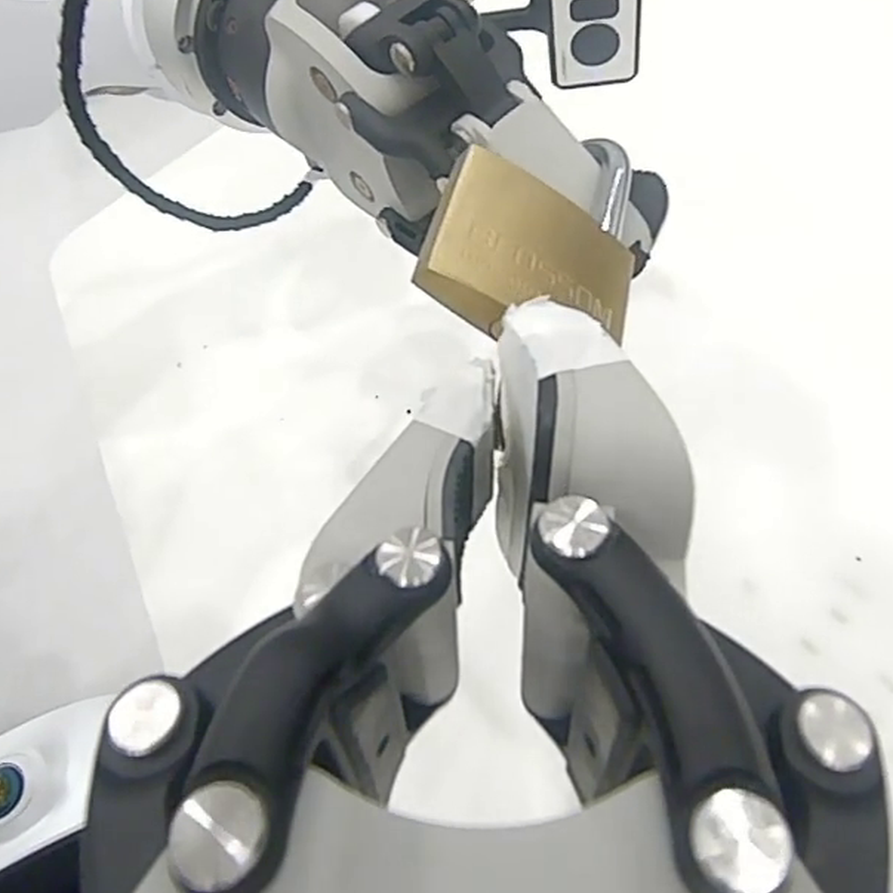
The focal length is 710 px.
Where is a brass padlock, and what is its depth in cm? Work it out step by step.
Pixel: (504, 243)
Endpoints: (436, 212), (624, 316)
Apparent span = √((624 - 436)² + (316 - 212)²) = 215 px
True span ≈ 5.1 cm
Distance from the camera = focal length · true span / apparent span = 710 · 5.1 / 215 = 16.8 cm
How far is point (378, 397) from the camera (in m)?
0.41
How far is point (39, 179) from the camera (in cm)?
227.0
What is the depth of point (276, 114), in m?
0.23
